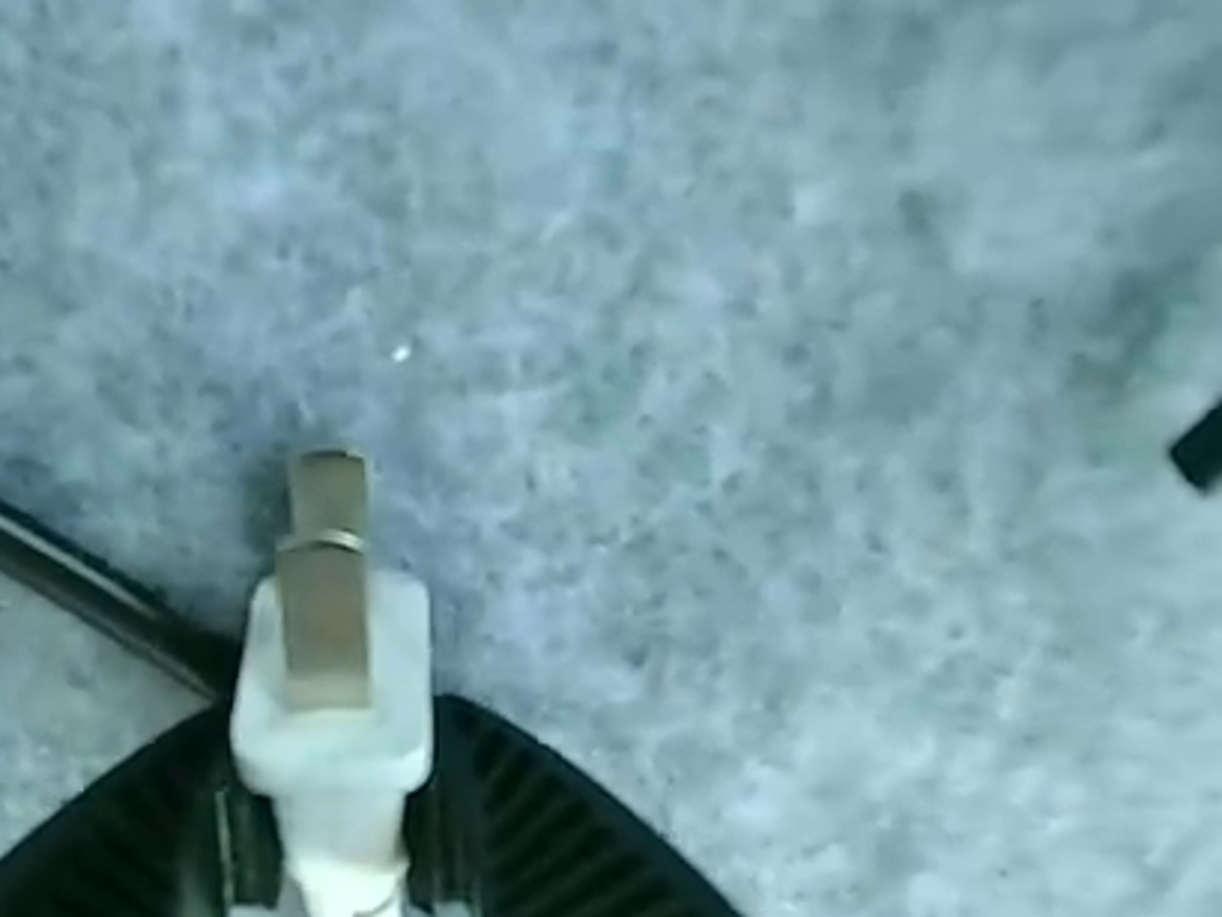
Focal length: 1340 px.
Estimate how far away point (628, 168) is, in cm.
11.0
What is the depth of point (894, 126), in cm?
10.7
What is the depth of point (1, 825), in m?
0.141
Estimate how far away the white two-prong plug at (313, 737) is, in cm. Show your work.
True span ~ 1.6 cm
Endpoints: (231, 737), (431, 737)
Span in the image = 431 - 231 = 200 px
Depth = focal length * true span / span in the image = 1340 * 1.6 / 200 = 10.7 cm
